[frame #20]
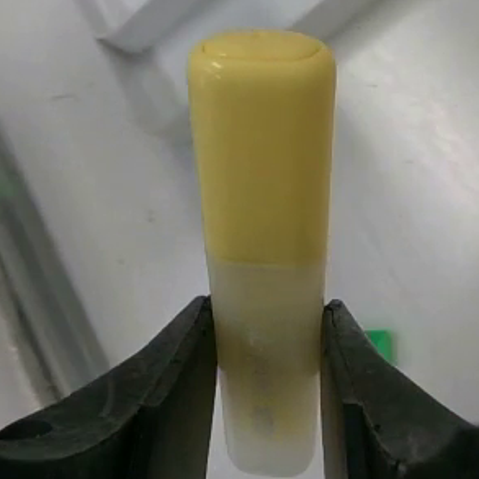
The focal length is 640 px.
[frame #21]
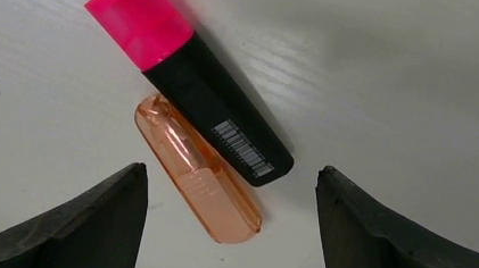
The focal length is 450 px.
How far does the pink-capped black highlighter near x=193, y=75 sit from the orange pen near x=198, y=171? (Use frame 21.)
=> 4.9 centimetres
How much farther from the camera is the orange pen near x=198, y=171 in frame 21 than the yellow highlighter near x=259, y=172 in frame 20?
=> 8.9 centimetres
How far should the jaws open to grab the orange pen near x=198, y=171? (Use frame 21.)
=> 2.4 centimetres
